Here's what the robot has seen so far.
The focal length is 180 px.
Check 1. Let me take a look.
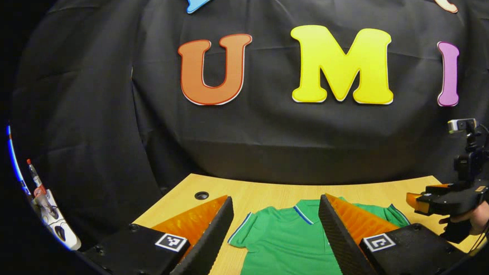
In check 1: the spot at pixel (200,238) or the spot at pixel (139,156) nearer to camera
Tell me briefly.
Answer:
It looks like the spot at pixel (200,238) is nearer.
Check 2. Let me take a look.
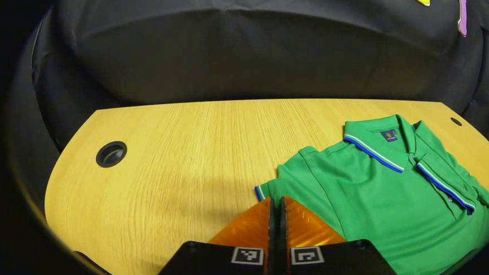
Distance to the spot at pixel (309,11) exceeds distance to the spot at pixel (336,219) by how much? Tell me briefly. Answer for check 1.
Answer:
Around 12.8in, I think.
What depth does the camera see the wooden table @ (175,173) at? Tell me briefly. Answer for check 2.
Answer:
Roughly 6.9in from the viewpoint.
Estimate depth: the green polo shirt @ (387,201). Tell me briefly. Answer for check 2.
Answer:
It's about 5.3in away.
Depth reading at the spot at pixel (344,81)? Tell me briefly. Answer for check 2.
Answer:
It's roughly 11.6in from the lens.
